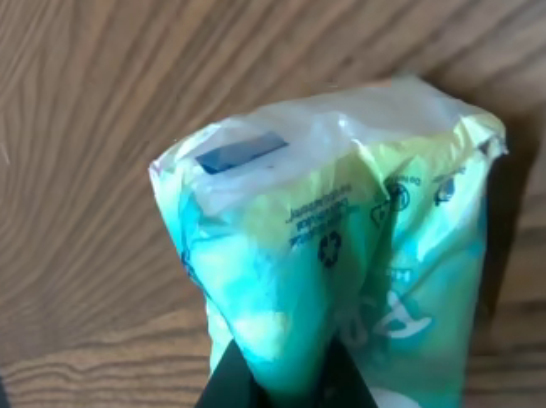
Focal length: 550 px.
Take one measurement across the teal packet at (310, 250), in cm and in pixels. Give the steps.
Physical size ≈ 4.9 cm
Opposite edges: (284, 406), (338, 93)
Apparent size = √((338 − 284)² + (406 − 93)²) = 318 px
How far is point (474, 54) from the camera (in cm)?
9.6
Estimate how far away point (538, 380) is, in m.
0.102
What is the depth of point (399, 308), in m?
0.091
